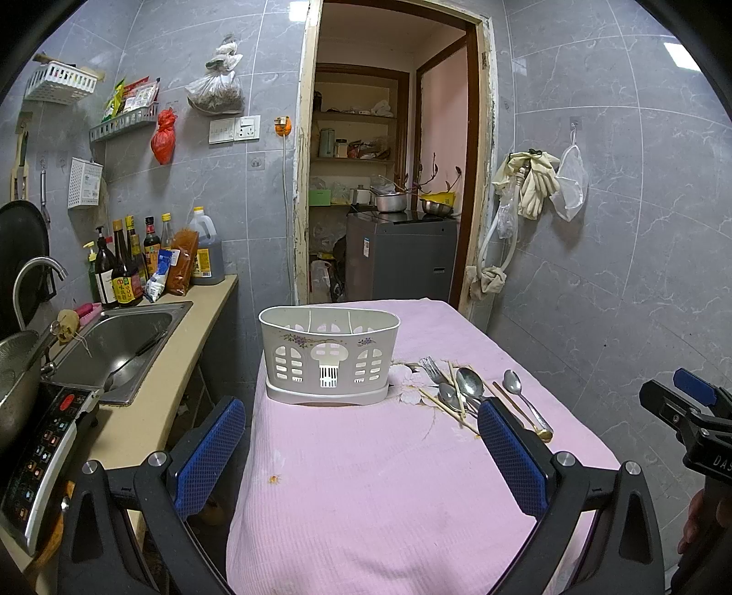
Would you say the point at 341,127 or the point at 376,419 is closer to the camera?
the point at 376,419

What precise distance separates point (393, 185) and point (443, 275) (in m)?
0.934

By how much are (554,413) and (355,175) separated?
7.214 ft

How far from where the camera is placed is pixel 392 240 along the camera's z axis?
1.359m

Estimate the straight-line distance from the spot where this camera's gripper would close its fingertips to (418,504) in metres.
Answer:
0.219

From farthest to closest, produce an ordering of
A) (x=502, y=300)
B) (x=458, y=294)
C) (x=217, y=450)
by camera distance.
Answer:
1. (x=458, y=294)
2. (x=502, y=300)
3. (x=217, y=450)

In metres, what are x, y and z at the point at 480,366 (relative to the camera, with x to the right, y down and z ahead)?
(0.230, 0.093, 0.507)

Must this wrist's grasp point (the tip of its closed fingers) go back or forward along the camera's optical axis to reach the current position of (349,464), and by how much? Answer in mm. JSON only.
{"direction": "forward", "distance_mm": 177}

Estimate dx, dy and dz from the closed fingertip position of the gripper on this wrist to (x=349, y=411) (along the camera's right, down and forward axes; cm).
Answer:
(-1.7, 9.9, 26.1)

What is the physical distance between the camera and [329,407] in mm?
397

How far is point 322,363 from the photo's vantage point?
0.361 m

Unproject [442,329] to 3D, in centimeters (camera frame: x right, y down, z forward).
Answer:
(18.7, 2.4, 63.5)

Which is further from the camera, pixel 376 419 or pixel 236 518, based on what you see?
pixel 376 419

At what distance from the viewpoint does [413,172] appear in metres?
1.921

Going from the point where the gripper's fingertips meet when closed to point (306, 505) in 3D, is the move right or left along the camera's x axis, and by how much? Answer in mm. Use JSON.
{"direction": "left", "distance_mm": 60}

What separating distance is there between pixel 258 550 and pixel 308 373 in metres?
0.237

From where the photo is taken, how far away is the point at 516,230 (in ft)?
2.967

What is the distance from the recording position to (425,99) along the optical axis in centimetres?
154.8

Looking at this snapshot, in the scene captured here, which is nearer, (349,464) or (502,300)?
(349,464)

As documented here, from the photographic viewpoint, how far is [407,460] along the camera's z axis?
0.314 metres

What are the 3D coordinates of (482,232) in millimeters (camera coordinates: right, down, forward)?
(496, -354, 1041)

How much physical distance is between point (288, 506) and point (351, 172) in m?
2.290

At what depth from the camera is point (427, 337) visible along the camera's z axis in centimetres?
59.8

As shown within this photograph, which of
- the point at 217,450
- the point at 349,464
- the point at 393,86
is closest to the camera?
the point at 217,450

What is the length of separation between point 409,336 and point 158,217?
2.972 feet

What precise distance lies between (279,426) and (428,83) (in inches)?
87.51

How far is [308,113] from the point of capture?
0.732m
